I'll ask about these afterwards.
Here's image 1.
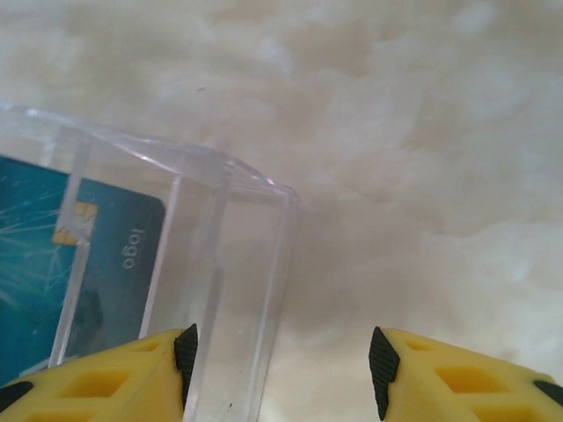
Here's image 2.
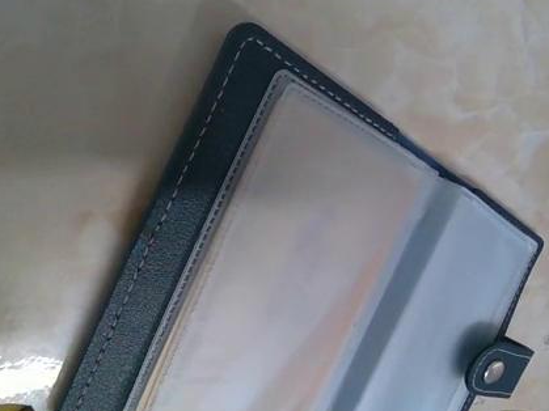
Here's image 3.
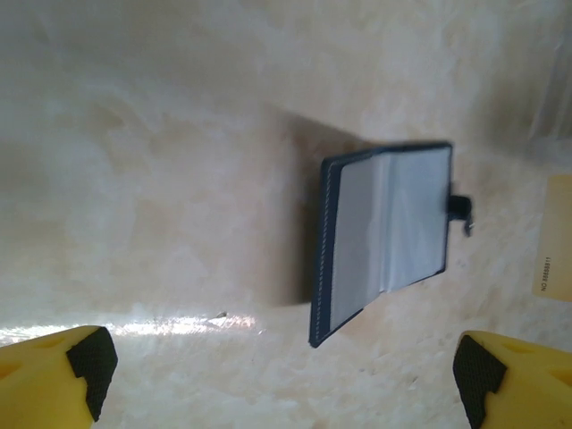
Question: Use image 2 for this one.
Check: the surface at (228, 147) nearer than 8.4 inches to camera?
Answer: Yep.

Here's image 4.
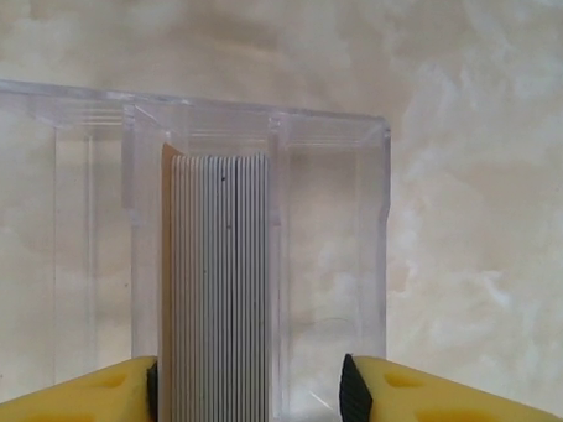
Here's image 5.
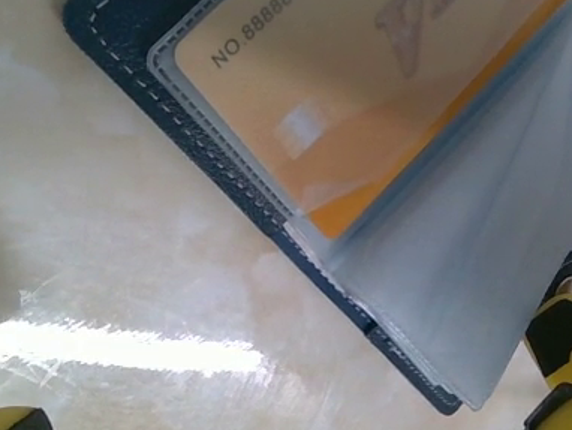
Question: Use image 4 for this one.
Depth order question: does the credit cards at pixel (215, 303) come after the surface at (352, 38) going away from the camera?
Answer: Nope.

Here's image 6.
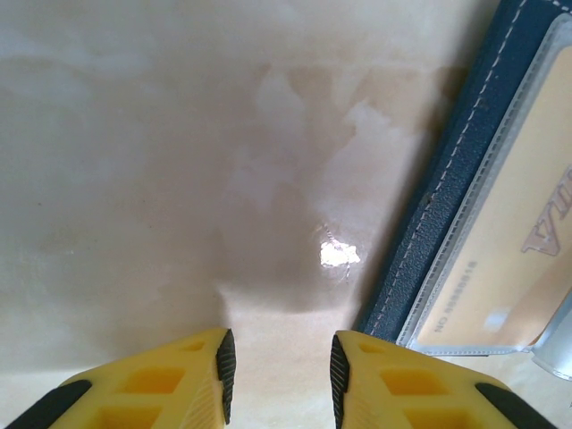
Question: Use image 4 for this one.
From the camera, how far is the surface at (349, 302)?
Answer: Approximately 6.9 inches.

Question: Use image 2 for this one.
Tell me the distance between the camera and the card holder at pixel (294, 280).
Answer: That's 5.3 inches.

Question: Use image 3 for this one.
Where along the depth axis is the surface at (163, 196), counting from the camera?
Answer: I'd say 6.2 inches.

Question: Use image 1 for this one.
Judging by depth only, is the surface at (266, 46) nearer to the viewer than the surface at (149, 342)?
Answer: Nope.

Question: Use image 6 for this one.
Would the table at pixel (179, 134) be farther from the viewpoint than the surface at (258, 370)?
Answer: Nope.

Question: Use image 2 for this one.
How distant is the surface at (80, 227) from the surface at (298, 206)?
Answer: About 2.1 inches apart.

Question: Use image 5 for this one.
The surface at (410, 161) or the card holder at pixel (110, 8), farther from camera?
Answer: My answer is the surface at (410, 161).

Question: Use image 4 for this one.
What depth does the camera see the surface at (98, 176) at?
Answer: Maybe 5.8 inches.

